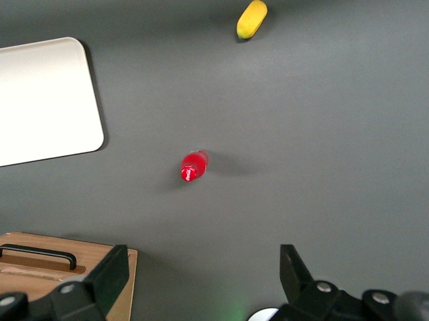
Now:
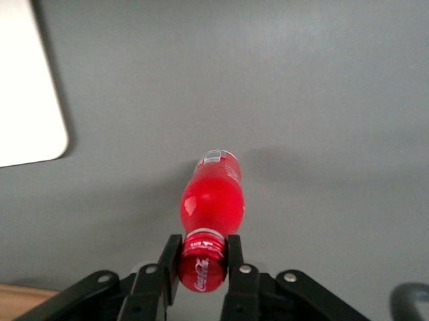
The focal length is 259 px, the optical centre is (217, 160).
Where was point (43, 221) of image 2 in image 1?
[84, 193]
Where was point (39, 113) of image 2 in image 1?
[86, 122]
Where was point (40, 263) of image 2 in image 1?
[81, 222]
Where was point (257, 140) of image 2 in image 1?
[223, 137]
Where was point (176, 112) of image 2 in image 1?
[171, 120]
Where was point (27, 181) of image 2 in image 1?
[76, 165]
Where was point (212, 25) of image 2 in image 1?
[193, 67]
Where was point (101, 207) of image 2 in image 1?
[122, 183]
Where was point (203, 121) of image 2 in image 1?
[188, 126]
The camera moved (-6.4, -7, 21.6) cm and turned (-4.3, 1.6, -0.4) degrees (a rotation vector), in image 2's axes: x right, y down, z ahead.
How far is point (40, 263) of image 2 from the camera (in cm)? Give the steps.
Same point in image 1: (81, 222)
Lens distortion: small
Corrected for the turn = (81, 222) rotated by (4.3, -1.6, 0.4) degrees = (73, 202)
Shift in y = 202 - 263 = -61 px
Pixels from centre = 202 - 160 = 42 px
Depth = (focal length * move down - pixels from centre * move ahead) / shift = (259 * (-7) - 42 * 21.6) / (-61) = (-1813 - 907.2) / (-61) = -2720.2 / (-61) = 44.6 cm
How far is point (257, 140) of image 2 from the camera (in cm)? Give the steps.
Same point in image 1: (223, 137)
Lens distortion: small
Corrected for the turn = (223, 137) rotated by (4.3, -1.6, 0.4) degrees = (216, 117)
Shift in x = 216 - 257 = -41 px
Pixels from centre = 216 - 217 = -1 px
Depth = (focal length * move right - pixels from centre * move ahead) / shift = (259 * (-6.4) - (-1) * 21.6) / (-41) = (-1657.6 - (-21.6)) / (-41) = -1636 / (-41) = 39.9 cm
